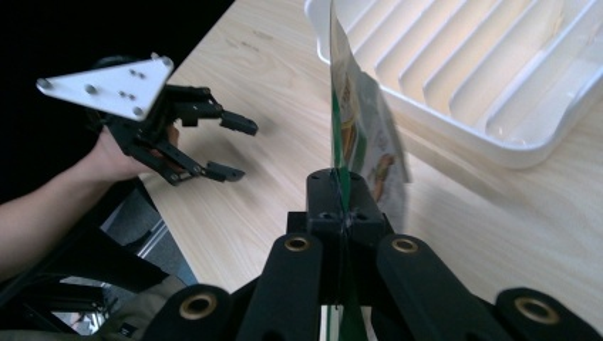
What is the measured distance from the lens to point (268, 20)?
47.8 cm

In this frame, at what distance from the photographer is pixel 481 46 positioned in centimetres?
23.1

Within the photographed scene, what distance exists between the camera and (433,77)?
22.5 centimetres

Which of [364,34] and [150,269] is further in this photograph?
[150,269]

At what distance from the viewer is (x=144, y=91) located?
0.26 meters

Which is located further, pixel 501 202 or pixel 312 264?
pixel 501 202

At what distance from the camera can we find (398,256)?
6.6 centimetres

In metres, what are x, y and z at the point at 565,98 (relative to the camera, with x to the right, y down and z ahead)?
(0.200, -0.055, 0.231)

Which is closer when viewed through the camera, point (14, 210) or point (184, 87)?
point (184, 87)

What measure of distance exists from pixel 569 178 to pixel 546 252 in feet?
0.18

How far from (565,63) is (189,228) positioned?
15.77 inches

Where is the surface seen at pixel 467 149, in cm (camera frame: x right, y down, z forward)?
(13.9, -1.8, 25.5)

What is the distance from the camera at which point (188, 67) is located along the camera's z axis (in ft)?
1.78

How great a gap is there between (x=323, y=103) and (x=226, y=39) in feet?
0.86

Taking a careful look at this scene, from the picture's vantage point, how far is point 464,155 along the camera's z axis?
25.5 cm

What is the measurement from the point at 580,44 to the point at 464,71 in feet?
0.32

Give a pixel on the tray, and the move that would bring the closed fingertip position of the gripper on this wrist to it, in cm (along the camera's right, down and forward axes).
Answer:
[427,117], offset (9.1, -5.1, 13.0)

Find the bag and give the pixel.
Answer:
(359, 135)

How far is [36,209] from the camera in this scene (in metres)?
0.37
